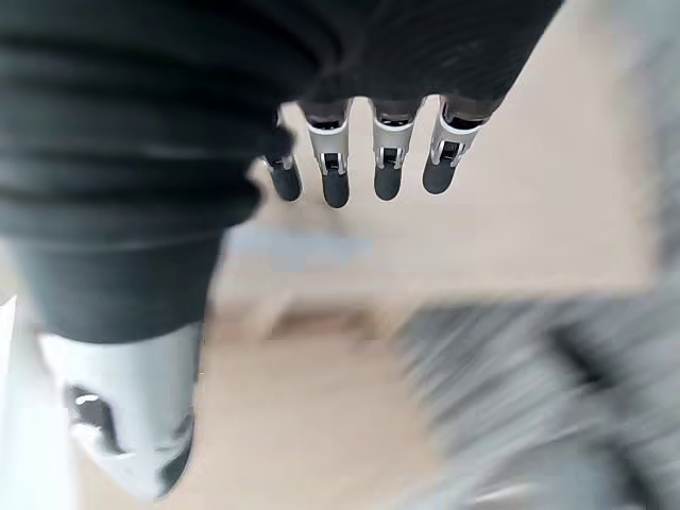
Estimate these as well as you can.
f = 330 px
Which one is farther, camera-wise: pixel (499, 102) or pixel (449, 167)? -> pixel (449, 167)
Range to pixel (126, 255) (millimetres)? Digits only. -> 60
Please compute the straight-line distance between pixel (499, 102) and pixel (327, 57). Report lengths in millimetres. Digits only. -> 65
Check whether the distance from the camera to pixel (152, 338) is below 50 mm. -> No
